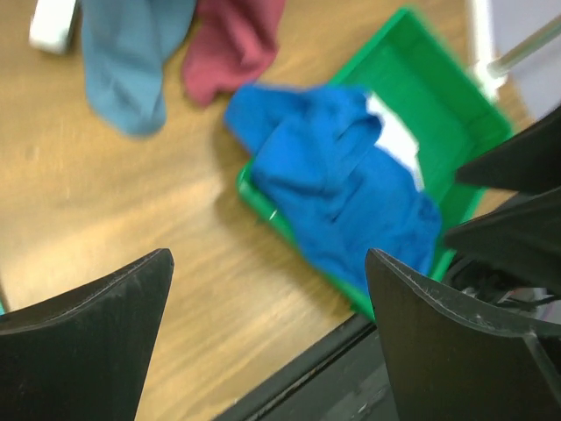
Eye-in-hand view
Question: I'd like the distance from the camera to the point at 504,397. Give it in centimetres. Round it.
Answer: 6 cm

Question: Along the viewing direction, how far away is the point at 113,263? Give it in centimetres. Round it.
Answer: 33 cm

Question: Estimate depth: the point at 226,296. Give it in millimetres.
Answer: 359 mm

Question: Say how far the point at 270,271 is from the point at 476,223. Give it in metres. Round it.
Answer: 0.23 m

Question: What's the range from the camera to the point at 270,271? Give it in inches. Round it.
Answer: 15 in

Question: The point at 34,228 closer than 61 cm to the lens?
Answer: yep

